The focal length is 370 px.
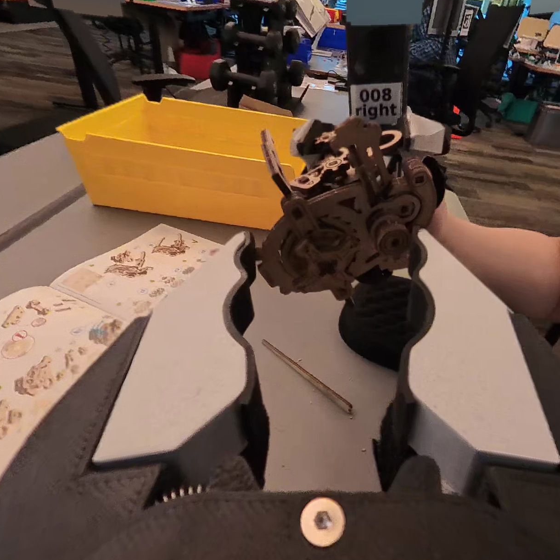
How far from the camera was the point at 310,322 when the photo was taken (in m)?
0.377

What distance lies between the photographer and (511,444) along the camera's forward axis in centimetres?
5.9

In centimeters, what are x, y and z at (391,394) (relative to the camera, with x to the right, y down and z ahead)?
(10.0, 9.8, 31.1)

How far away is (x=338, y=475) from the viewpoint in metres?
0.259

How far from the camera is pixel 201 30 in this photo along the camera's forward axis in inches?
167.69

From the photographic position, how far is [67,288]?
1.313ft

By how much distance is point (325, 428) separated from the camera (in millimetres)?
287

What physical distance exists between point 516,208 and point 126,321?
2617 millimetres

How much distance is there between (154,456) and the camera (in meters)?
0.068

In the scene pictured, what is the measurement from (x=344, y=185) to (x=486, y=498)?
0.355 ft

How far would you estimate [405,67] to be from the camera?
0.824ft

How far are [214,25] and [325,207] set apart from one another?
5550 millimetres

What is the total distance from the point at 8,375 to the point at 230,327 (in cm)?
29.9

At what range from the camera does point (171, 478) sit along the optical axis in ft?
0.221

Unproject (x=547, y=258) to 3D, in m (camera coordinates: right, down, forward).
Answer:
(0.282, -0.023, 0.347)

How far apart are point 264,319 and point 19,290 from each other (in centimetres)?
22.2

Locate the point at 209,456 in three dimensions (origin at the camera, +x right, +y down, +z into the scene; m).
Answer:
(-0.012, 0.032, 0.071)

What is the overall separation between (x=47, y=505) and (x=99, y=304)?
1.135 ft
